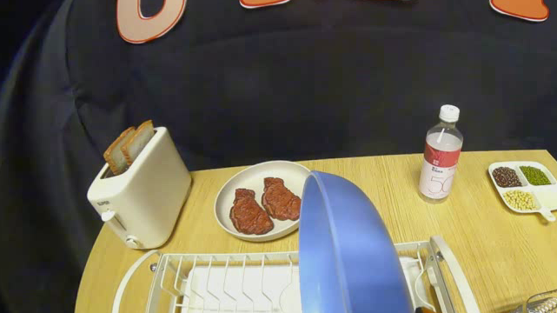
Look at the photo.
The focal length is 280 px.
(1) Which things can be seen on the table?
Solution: The table holds a toaster with bread, a plate of two brown steak-like pieces, a bottle, a sectioned white dish of small bean-like items, a white wire rack and a blue dish.
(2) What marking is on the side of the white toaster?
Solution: The side of the toaster has a pale number 5 on it.
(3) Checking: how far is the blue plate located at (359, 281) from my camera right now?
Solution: approx. 8.2 centimeters
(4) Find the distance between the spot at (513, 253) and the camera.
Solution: approx. 28.6 centimeters
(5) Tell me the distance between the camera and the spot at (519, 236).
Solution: approx. 30.7 centimeters
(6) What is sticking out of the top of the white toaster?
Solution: Slices of bread are sticking out of the top of the toaster.
